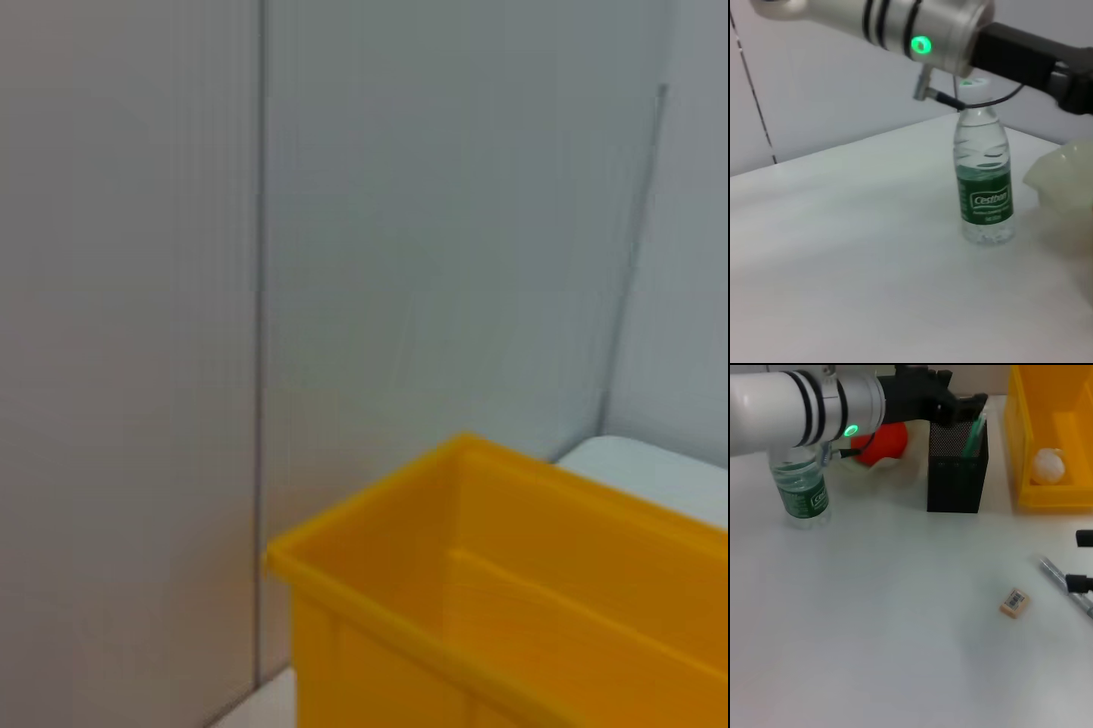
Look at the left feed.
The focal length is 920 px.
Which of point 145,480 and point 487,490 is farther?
point 487,490

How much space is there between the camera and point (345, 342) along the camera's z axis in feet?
1.422

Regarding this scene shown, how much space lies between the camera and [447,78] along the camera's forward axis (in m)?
0.438

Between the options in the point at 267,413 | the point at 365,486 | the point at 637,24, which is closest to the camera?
the point at 267,413

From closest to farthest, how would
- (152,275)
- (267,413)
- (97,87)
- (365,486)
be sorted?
(97,87)
(152,275)
(267,413)
(365,486)

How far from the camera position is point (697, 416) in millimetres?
725

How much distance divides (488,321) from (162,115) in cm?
28.3

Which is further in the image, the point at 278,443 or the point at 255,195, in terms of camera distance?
the point at 278,443

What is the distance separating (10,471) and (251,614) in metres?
0.170

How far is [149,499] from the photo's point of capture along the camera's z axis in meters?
0.359

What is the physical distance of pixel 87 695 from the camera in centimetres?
36.4

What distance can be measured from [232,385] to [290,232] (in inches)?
2.65

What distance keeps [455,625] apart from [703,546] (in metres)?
0.137

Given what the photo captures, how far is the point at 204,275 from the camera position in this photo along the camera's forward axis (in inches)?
13.65

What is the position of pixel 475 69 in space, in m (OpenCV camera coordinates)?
(0.055, -0.145, 0.457)

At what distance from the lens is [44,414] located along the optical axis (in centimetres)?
30.7

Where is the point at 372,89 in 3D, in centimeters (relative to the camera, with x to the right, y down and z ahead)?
(0.4, -11.7, 39.5)

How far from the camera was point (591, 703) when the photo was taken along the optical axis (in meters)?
0.431

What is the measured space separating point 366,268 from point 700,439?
0.410 meters

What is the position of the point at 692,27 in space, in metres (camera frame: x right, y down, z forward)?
(0.226, -0.232, 0.645)

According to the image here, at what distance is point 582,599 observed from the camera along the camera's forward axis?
0.427 meters

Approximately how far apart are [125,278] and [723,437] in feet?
1.788

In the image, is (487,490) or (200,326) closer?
(200,326)
